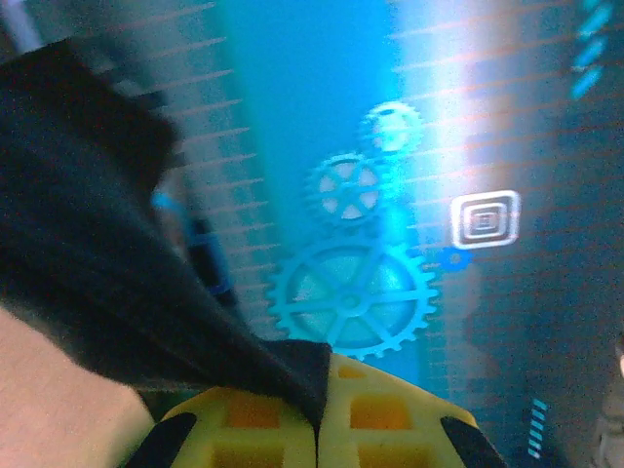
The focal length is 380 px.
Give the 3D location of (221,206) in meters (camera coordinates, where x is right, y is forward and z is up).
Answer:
(-0.137, 0.578, 0.042)

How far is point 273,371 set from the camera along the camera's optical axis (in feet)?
0.25

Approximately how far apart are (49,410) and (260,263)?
0.41 metres

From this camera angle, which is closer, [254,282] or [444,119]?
[444,119]

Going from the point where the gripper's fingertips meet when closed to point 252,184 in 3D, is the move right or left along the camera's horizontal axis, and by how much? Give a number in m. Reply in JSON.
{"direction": "left", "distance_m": 0.089}

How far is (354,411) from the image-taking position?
0.226 ft

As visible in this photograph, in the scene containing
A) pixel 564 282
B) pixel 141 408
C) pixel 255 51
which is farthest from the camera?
pixel 141 408

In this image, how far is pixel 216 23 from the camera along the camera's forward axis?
45.5cm

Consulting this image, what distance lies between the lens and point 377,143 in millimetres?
513

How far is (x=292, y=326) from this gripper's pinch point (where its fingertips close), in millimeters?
615

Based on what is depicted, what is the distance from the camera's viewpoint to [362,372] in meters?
0.08

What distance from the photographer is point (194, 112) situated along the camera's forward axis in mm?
510

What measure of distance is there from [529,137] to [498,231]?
5.56 inches

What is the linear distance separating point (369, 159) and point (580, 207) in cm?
30.6

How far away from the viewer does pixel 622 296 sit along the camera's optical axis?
0.59 metres

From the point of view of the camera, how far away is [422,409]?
0.06 m

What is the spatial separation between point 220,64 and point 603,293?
665mm

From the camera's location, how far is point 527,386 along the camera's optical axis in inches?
28.16

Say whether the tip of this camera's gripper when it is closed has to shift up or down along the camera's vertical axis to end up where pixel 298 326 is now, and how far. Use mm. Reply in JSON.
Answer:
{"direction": "down", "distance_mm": 134}

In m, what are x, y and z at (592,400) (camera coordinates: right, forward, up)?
(0.532, 0.712, -0.316)

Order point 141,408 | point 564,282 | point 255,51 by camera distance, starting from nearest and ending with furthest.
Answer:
point 255,51, point 564,282, point 141,408

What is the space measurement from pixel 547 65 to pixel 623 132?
0.14m

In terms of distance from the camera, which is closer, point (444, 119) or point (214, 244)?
point (444, 119)

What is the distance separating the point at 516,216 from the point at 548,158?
0.299ft

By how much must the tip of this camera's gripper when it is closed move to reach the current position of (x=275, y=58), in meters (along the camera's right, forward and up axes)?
(-0.047, 0.377, 0.251)

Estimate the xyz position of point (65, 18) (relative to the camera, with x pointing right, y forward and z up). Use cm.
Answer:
(-30.3, 46.2, 26.5)

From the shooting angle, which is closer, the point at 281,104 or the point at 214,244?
the point at 281,104
